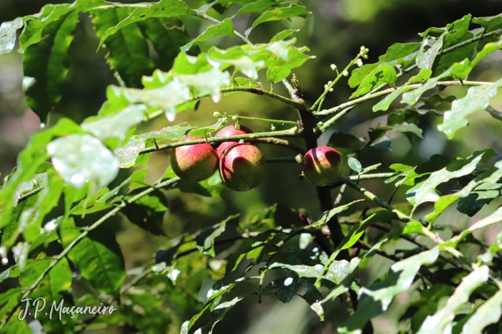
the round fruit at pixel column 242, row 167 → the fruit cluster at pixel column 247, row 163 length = 4 mm
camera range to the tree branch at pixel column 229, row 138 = 439 mm
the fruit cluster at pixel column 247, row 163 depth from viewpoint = 456 mm
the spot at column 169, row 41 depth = 543 mm
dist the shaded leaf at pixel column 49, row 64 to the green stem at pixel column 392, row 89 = 245 mm
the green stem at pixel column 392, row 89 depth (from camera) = 422 mm
